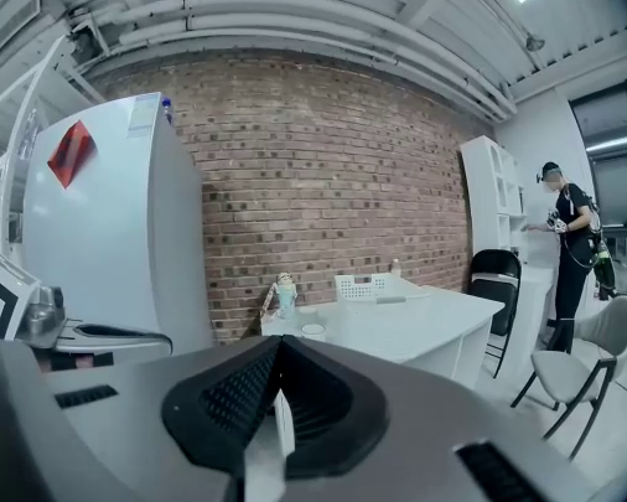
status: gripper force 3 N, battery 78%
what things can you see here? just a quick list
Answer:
brick wall, fridge-like white cabinet, table, basket, figurine, shelf, chairs, person, ceiling pipes
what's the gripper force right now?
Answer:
the gripper force is 3 N.
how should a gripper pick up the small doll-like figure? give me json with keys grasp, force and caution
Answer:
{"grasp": "close the jaws around its body", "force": "gentle", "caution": "lift it slowly and avoid knocking the things beside it"}
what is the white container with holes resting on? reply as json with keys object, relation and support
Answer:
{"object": "white container with holes", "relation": "on", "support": "white table"}
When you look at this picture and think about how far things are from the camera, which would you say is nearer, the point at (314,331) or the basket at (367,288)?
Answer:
point at (314,331)
